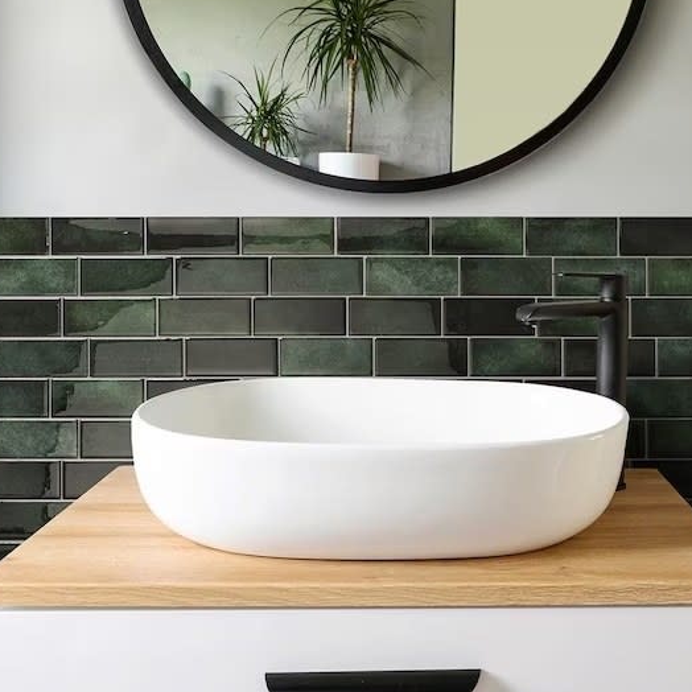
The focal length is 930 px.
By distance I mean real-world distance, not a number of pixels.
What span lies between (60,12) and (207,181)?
1.19 feet

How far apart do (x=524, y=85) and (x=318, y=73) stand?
1.11 feet

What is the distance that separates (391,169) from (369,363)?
0.32m

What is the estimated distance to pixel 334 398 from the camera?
1453mm

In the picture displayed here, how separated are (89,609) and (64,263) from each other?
76cm

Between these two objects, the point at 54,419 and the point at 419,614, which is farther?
the point at 54,419

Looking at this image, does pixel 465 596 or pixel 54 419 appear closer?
pixel 465 596

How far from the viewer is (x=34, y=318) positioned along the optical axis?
5.14 feet

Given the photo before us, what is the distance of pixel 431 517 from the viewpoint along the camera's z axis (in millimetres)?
961

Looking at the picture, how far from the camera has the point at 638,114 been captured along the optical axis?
5.05ft

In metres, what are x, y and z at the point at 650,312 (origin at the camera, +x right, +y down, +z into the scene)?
(0.51, -0.06, 1.56)

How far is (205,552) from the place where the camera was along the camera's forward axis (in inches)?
41.6

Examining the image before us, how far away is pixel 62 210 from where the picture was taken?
156 centimetres

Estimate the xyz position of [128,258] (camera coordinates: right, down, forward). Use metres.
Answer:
(-0.36, -0.15, 1.56)

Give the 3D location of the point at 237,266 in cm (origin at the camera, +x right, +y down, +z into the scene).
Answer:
(-18, -13, 156)

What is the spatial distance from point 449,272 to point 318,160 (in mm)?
285

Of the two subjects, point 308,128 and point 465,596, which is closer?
point 465,596

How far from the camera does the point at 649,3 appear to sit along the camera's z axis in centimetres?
153

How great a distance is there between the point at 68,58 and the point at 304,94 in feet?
1.29

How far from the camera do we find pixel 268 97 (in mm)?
1533

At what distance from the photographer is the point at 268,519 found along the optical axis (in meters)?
0.97
